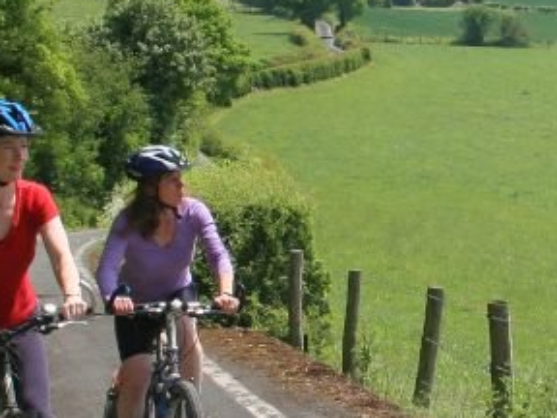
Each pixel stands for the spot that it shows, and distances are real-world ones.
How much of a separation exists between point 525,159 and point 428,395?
47.8 metres

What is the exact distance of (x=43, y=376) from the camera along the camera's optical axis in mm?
6561

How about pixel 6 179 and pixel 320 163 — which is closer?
pixel 6 179

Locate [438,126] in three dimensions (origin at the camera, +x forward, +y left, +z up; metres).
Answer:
(69.69, -7.87, 4.07)

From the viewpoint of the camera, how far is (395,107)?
7625cm

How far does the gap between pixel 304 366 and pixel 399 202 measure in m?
36.9

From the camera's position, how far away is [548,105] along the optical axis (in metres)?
76.0

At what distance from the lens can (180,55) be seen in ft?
213

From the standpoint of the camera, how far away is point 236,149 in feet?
199

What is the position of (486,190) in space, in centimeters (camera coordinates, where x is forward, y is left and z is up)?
(5157, -761, 67)

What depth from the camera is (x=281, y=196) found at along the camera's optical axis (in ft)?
55.9

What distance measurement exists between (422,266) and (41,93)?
36.8 ft

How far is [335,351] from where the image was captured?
17.2 metres

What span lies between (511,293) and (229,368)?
21307 mm

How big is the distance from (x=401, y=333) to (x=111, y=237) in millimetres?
18014

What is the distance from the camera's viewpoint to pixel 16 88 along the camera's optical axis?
38.3 m

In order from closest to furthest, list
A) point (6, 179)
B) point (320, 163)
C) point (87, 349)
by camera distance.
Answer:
point (6, 179) < point (87, 349) < point (320, 163)

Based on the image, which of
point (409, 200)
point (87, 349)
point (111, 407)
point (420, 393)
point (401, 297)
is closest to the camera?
point (111, 407)

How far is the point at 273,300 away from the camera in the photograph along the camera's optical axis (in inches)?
659

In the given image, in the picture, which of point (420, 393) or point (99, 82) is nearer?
point (420, 393)

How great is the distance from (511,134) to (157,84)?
16718mm

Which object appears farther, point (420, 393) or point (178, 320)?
point (420, 393)

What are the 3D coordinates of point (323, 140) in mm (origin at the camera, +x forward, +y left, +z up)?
(66006, -2116, 3190)
